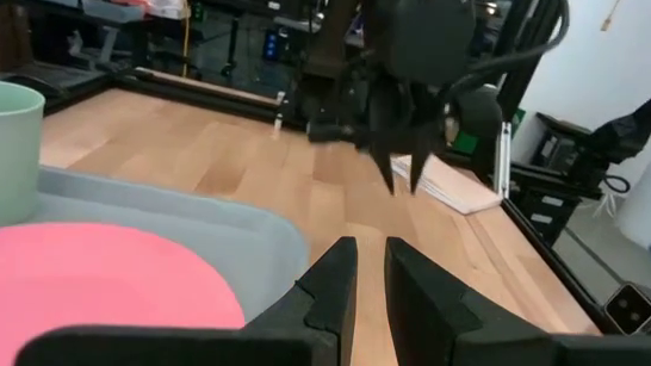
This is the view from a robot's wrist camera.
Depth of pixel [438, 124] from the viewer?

roughly 31.8 cm

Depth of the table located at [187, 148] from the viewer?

roughly 57.7 cm

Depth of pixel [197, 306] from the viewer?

roughly 29.9 cm

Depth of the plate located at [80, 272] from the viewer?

roughly 30.9 cm

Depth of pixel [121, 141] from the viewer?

roughly 54.3 cm

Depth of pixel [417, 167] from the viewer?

roughly 41.0 cm

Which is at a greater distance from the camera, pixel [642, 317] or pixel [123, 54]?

pixel [123, 54]

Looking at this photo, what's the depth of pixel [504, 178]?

roughly 71.5 cm

